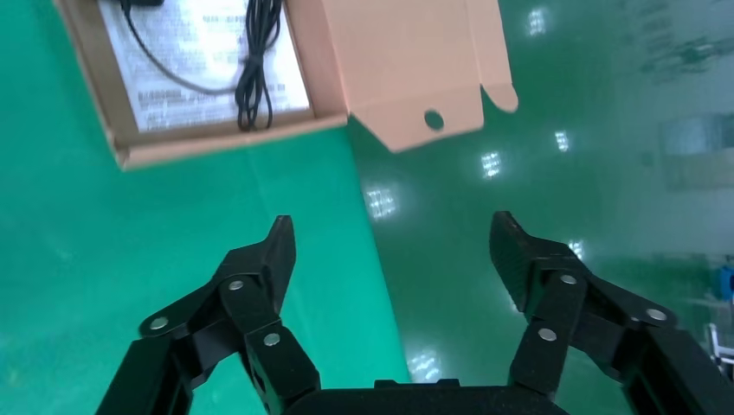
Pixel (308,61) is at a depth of 35 centimetres.
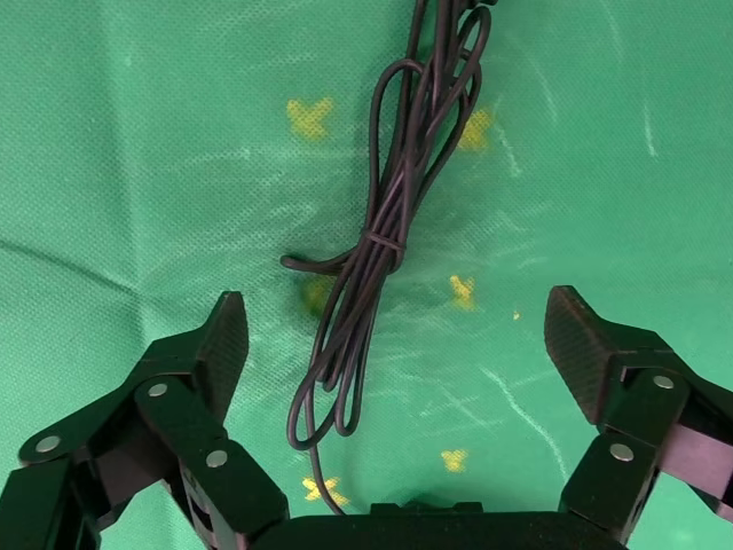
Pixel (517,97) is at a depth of 17 centimetres.
